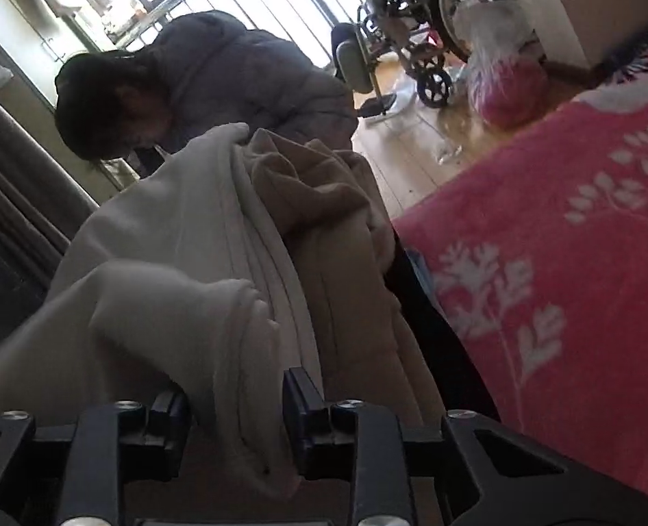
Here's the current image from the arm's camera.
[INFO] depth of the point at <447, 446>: 0.3 ft
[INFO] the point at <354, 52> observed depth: 6.8 ft
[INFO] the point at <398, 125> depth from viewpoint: 6.7 ft
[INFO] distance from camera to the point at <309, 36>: 9.2 ft
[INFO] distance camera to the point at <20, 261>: 3.8 ft
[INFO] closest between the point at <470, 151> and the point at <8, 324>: the point at <8, 324>
